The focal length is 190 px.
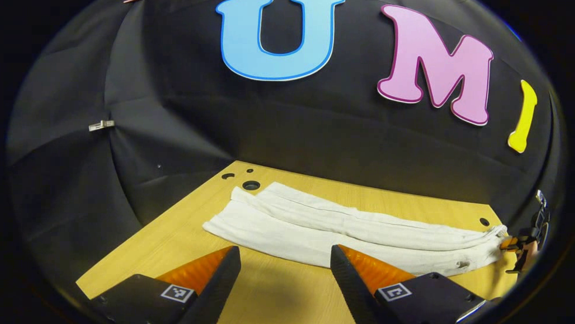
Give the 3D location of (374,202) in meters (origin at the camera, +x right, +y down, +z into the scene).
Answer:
(0.255, 0.133, 0.492)

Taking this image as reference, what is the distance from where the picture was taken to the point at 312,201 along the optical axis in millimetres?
492

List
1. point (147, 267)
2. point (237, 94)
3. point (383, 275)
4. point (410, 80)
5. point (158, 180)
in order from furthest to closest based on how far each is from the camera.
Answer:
1. point (158, 180)
2. point (237, 94)
3. point (410, 80)
4. point (147, 267)
5. point (383, 275)

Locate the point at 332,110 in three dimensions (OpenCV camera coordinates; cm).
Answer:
(10.8, -14.4, 43.2)

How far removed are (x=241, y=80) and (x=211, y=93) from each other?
0.113 m

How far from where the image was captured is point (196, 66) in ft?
1.428

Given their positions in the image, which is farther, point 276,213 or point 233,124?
point 233,124

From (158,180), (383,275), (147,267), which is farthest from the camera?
(158,180)

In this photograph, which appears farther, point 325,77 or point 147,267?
point 325,77

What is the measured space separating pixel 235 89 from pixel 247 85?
3.9 cm

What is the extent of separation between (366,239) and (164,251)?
441 millimetres

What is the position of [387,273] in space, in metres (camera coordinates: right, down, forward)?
(0.066, 0.082, 0.089)

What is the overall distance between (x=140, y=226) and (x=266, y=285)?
0.675 metres

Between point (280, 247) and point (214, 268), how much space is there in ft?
0.876

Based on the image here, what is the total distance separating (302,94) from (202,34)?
35.8cm

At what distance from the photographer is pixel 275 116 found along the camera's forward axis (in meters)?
0.489

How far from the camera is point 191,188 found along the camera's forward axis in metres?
0.677

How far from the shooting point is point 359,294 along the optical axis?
74 mm

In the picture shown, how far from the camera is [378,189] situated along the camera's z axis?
0.550 metres

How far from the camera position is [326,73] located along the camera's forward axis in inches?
14.82

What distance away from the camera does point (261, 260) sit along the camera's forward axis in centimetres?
31.2

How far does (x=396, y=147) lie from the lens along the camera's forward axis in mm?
436

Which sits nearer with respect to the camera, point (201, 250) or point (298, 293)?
point (298, 293)
